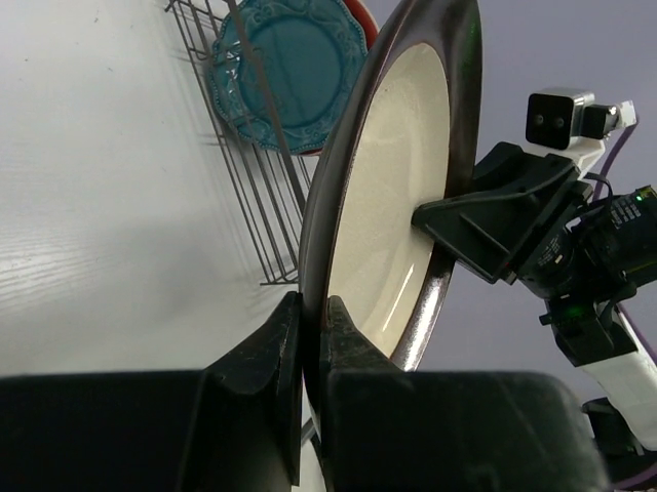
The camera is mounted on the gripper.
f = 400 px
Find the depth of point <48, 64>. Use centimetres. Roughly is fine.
33 centimetres
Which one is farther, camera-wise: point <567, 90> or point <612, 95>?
point <612, 95>
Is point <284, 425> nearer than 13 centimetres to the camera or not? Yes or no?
yes
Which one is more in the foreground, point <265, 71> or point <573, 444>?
point <573, 444>
